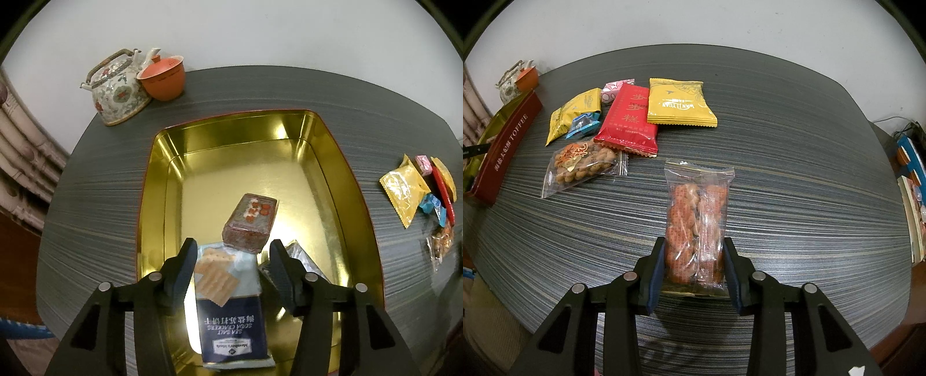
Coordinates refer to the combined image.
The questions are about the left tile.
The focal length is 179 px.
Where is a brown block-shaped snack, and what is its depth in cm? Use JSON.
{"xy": [250, 221], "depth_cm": 12.6}
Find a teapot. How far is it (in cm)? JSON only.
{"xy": [118, 90], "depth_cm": 22.4}
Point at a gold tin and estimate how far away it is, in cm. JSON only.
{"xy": [153, 185], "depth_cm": 15.5}
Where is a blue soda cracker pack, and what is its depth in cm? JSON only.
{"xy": [231, 312], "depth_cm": 11.4}
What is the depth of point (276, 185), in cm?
17.7
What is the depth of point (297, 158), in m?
0.188
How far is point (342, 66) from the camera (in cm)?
26.9
